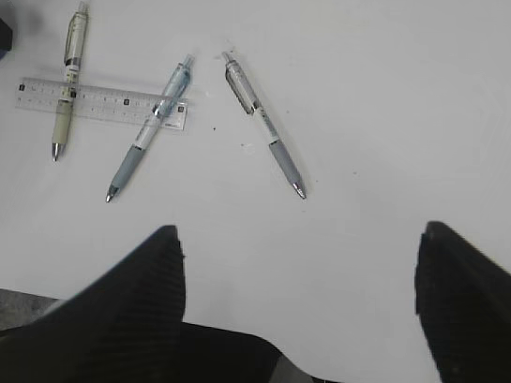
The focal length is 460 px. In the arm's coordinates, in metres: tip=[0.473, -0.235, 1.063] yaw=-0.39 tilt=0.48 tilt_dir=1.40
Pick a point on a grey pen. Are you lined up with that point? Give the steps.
Grey pen: at (78, 26)
Spot straight below the gripper: (326, 181)
Gap right in the image ≈ -0.229 m
Gap up in the image ≈ 0.142 m
Image right, in the arm's axes = (cos(yaw), sin(yaw)) = (cos(-0.39), sin(-0.39)) = (0.925, -0.380)
Image up, in the arm's axes = (-sin(yaw), cos(yaw)) = (0.380, 0.925)
Move = gap right × image right + gap up × image up = -0.229 × (0.925, -0.380) + 0.142 × (0.380, 0.925) = (-0.158, 0.218) m
Target = tip + move = (0.473, -0.235) + (-0.158, 0.218) = (0.315, -0.017) m
Distance to move = √((-0.158)² + 0.218²) = 0.269 m
Lined up (within 0.02 m)? 0.269 ≥ 0.02, so no
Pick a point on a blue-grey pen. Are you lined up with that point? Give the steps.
Blue-grey pen: at (236, 78)
Spot straight below the gripper: (326, 181)
Gap right in the image ≈ -0.080 m
Gap up in the image ≈ 0.092 m
Image right, in the arm's axes = (cos(yaw), sin(yaw)) = (cos(-0.39), sin(-0.39)) = (0.925, -0.380)
Image up, in the arm's axes = (-sin(yaw), cos(yaw)) = (0.380, 0.925)
Move = gap right × image right + gap up × image up = -0.080 × (0.925, -0.380) + 0.092 × (0.380, 0.925) = (-0.039, 0.116) m
Target = tip + move = (0.473, -0.235) + (-0.039, 0.116) = (0.434, -0.119) m
Distance to move = √((-0.039)² + 0.116²) = 0.122 m
Lined up (within 0.02 m)? 0.122 ≥ 0.02, so no
